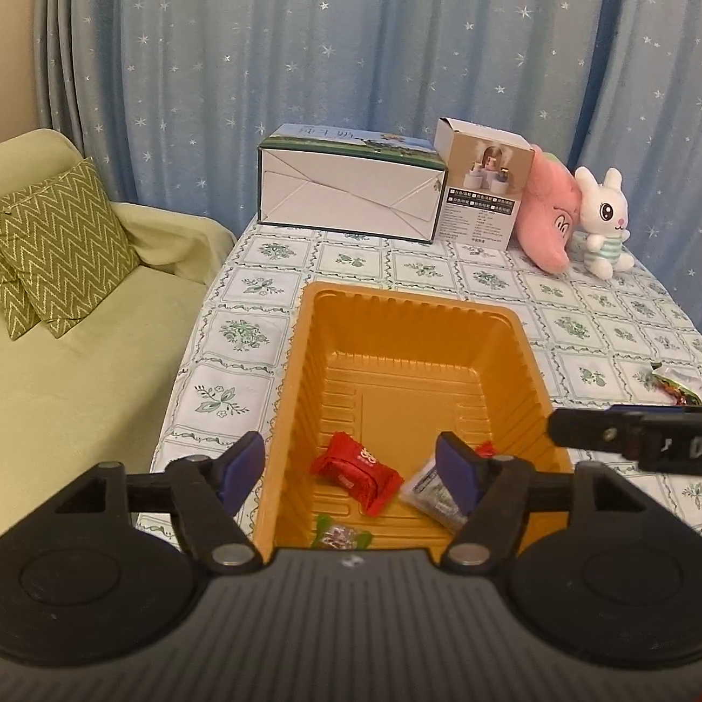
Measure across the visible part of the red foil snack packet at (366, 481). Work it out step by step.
True size ≈ 6.0 cm
Edge pixels: (326, 451), (389, 499)
Size in pixels = √((389 - 326)² + (499 - 451)²) = 79 px
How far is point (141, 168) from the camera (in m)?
1.037
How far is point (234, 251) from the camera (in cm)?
53.1
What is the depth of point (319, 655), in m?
0.040
